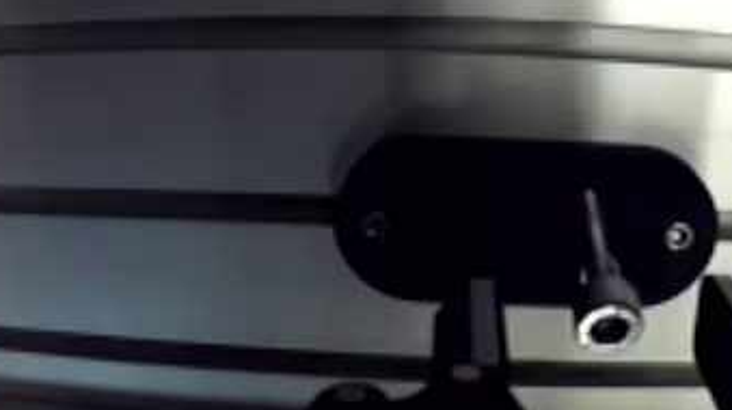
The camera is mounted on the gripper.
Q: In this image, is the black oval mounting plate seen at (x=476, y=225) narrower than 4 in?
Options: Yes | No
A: Yes
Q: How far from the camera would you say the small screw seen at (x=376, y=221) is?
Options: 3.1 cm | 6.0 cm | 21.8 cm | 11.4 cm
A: 21.8 cm
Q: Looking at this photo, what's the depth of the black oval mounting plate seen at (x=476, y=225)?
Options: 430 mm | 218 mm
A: 218 mm
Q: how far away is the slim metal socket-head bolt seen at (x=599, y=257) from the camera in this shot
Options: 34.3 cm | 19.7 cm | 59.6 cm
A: 19.7 cm
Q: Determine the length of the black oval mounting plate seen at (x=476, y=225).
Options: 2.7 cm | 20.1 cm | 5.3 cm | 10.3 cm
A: 10.3 cm
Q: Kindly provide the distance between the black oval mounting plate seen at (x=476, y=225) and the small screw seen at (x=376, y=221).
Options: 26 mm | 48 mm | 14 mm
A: 26 mm
